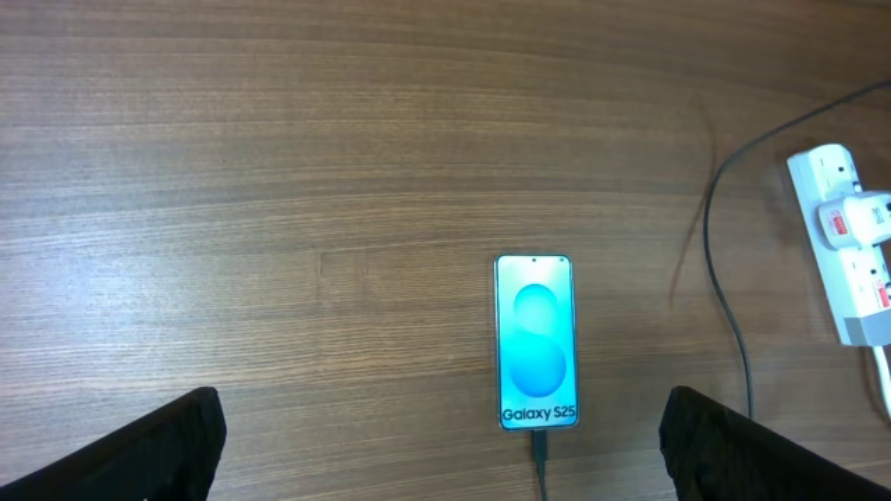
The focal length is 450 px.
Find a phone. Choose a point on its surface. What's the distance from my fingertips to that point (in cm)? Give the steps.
Where the fingertips would meet: pixel (442, 411), depth: about 9.5 cm
Phone: pixel (536, 361), depth: about 38.2 cm
Ahead = object depth - fingertip depth = 38.2 - 9.5 = 28.7 cm
Right of the fingertips: about 7.7 cm
Down from the fingertips: about 5.9 cm
Distance = sqrt(ahead^2 + right^2 + down^2) = sqrt(28.7^2 + 7.7^2 + 5.9^2) = 30.3 cm
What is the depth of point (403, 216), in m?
0.386
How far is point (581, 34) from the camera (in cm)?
45.1
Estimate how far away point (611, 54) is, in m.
0.455
